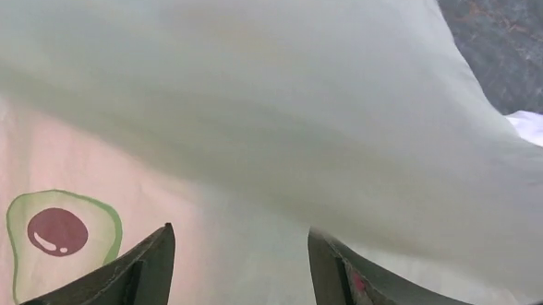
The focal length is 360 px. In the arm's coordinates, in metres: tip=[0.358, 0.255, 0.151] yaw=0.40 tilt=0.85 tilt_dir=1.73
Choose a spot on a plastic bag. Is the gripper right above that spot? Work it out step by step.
Plastic bag: at (279, 99)
Going straight down, the gripper lands at: (196, 205)
Offset right in the picture ≈ 0.064 m
Offset up in the picture ≈ 0.082 m
Picture right, in the arm's axes = (cos(yaw), sin(yaw)) = (cos(0.40), sin(0.40)) = (0.921, 0.389)
Picture up, in the arm's axes = (-sin(yaw), cos(yaw)) = (-0.389, 0.921)
Move = offset right × picture right + offset up × picture up = 0.064 × (0.921, 0.389) + 0.082 × (-0.389, 0.921) = (0.027, 0.100) m
New position = tip + move = (0.358, 0.255) + (0.027, 0.100) = (0.385, 0.355) m
Distance to move = √(0.027² + 0.100²) = 0.104 m
Lined up (within 0.02 m)? 0.104 ≥ 0.02, so no
